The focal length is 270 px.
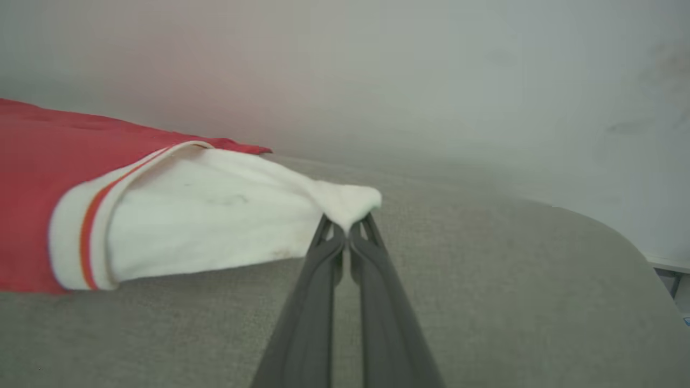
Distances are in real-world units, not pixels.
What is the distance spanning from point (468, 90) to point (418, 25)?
0.10 m

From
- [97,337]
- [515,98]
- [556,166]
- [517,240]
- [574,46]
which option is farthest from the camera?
[556,166]

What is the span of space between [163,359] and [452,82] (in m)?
0.37

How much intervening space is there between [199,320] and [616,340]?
0.30 metres

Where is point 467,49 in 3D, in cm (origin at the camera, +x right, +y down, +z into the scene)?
(13.8, -15.8, 28.4)

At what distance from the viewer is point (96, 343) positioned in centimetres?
14.0

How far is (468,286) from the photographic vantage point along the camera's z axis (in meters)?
0.19

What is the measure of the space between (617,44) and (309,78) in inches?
13.47

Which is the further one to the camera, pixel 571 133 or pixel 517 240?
pixel 571 133

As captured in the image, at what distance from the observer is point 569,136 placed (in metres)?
0.35

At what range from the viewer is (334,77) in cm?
33.3

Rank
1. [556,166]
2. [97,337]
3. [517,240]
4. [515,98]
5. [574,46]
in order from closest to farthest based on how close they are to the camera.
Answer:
[97,337]
[517,240]
[574,46]
[515,98]
[556,166]

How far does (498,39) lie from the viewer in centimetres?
27.1

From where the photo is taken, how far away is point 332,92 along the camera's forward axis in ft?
1.15

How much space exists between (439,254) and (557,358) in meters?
0.10

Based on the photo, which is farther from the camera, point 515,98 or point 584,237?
point 515,98

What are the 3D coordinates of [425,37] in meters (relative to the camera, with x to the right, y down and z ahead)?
(0.090, -0.168, 0.281)

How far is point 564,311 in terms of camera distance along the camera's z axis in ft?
0.64

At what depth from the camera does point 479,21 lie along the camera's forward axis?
0.857 ft

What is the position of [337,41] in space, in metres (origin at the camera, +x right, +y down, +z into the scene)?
(-0.006, -0.172, 0.295)

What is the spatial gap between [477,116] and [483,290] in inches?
9.78

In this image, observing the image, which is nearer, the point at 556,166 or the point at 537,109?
the point at 537,109

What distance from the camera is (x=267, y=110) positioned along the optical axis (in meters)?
0.39
